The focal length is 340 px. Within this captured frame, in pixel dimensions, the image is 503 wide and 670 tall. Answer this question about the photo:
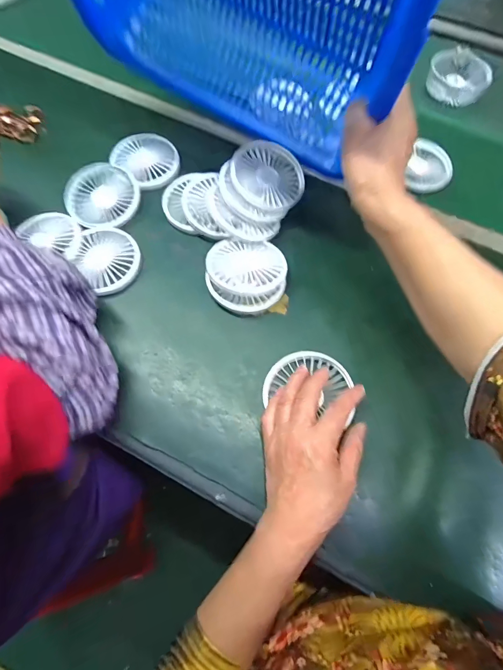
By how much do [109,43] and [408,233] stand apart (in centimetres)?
43.5

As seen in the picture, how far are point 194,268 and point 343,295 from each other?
0.17 metres

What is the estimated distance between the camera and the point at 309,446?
11.25 inches

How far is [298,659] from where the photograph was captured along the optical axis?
8.78 inches

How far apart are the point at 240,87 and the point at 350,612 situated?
0.55 metres

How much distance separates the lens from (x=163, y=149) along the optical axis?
45.7 centimetres

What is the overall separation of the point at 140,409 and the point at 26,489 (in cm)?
15.6

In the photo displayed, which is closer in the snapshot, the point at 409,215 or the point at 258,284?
the point at 409,215

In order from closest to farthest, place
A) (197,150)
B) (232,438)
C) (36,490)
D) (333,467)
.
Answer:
(333,467), (232,438), (36,490), (197,150)

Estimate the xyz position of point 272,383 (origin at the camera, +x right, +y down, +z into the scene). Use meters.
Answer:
(0.021, 0.050, 0.357)

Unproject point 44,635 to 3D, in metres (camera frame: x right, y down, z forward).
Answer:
(-0.492, 0.714, 0.819)

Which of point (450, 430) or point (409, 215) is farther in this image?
point (450, 430)

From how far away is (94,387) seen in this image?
0.973 ft

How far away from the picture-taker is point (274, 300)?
0.39m

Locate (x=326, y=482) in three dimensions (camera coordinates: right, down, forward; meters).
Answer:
(0.060, 0.119, 0.277)

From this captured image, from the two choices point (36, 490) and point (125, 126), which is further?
point (125, 126)

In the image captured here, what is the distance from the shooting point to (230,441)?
34.1cm

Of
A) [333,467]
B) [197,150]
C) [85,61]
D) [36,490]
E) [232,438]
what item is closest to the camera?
[333,467]

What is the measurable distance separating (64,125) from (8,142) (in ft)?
0.26

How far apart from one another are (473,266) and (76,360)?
0.32m

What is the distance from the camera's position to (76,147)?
0.50 m

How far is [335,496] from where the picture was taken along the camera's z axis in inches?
11.04

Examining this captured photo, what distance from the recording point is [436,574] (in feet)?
0.99
